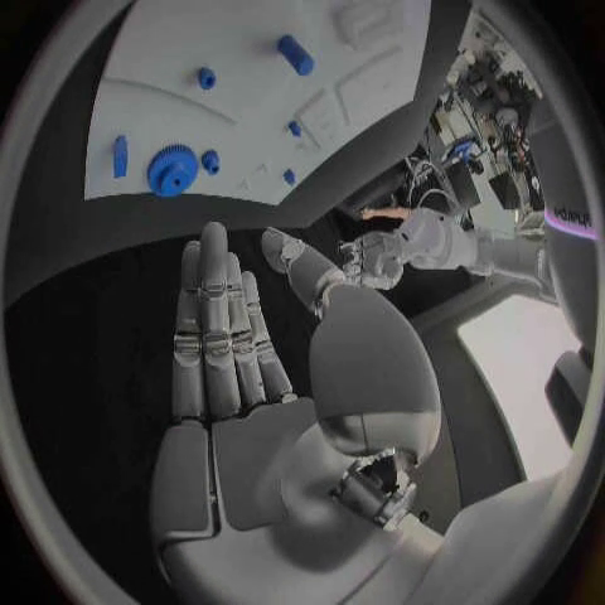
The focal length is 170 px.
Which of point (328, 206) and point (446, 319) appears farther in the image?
point (446, 319)

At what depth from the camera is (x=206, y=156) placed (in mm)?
159

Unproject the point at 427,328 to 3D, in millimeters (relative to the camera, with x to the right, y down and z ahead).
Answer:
(1918, 305, 2071)

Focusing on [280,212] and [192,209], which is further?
[280,212]

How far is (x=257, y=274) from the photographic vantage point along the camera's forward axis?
0.849 m

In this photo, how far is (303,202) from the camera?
1.696 feet

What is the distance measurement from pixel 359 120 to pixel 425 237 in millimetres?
257

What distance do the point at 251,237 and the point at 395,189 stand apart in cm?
143.8

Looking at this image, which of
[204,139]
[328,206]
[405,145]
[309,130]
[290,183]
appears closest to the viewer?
[204,139]

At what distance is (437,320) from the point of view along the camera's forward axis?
198.5 cm

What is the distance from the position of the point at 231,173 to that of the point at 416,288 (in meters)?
2.944

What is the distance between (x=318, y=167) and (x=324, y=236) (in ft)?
5.579

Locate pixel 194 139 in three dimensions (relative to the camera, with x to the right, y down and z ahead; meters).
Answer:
(-0.112, -0.143, 0.132)

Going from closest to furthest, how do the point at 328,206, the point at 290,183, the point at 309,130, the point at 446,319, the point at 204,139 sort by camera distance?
1. the point at 204,139
2. the point at 309,130
3. the point at 290,183
4. the point at 328,206
5. the point at 446,319

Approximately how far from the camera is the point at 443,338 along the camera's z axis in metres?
1.771

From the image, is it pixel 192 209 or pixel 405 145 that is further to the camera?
pixel 405 145

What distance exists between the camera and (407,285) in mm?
2437

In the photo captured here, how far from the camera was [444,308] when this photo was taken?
2.009 m

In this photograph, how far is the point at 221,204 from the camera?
0.288 metres

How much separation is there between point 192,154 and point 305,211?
1.670 ft

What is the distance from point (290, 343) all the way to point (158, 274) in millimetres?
657

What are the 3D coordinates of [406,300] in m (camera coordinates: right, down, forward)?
(1.813, -0.026, 2.506)

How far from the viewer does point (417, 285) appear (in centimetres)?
233.3
